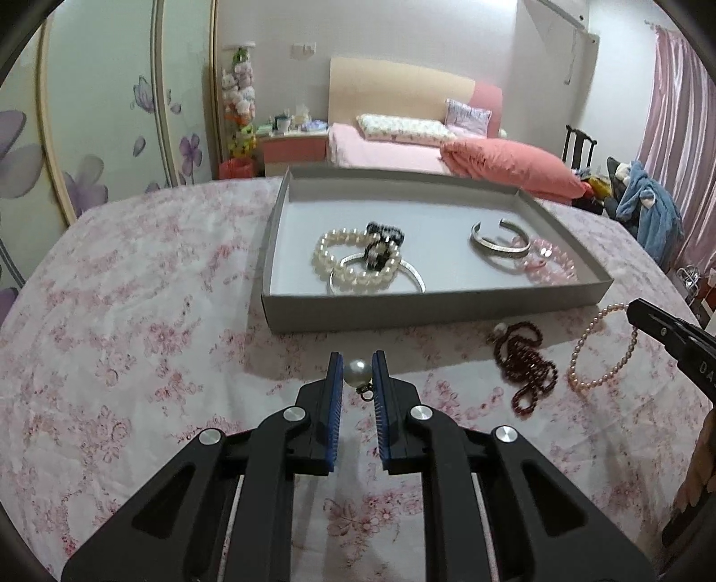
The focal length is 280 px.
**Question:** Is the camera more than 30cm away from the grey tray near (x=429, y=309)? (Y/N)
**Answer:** N.

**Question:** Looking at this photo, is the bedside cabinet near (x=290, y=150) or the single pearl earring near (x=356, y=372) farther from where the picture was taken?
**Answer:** The bedside cabinet.

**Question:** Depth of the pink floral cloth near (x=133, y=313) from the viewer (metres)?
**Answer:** 0.166m.

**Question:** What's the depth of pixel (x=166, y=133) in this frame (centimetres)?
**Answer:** 98.6cm.

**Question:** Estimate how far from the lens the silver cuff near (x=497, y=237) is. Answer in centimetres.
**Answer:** 28.2cm.

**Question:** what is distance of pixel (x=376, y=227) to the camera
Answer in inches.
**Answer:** 9.7in.

